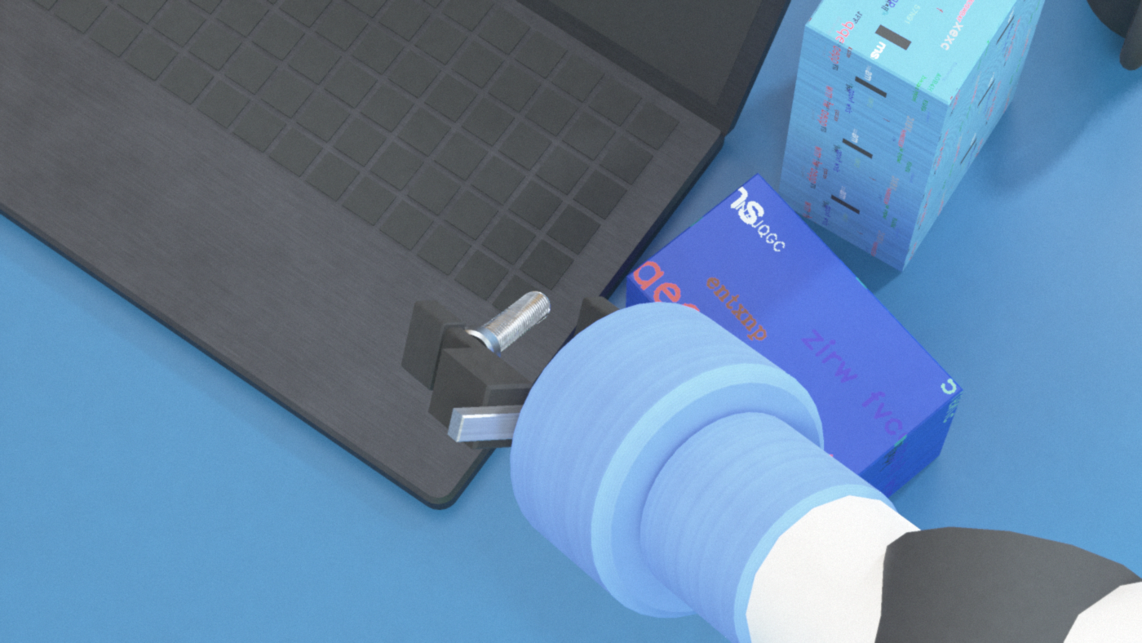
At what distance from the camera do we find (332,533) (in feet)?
3.807

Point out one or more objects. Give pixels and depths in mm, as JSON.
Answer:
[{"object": "box", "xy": [897, 112], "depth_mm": 1076}]

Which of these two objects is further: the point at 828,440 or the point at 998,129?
the point at 998,129

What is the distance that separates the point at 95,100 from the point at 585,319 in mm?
370

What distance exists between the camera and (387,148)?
1206 millimetres

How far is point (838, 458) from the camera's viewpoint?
3.565 ft

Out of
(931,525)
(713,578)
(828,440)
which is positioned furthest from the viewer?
(931,525)

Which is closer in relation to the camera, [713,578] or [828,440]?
[713,578]

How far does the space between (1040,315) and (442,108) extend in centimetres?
26.1

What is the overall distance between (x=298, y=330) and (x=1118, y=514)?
0.337 metres

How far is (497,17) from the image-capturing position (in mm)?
1227

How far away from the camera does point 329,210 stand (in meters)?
1.197

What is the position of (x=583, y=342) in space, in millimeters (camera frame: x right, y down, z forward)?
(4, 6, 828)

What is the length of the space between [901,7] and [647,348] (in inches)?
11.37

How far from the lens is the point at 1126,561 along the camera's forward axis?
1155 millimetres

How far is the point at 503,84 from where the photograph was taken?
1.216 m

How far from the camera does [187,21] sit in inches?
48.30

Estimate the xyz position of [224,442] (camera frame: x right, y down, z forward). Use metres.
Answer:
(-0.140, 0.049, 1.174)
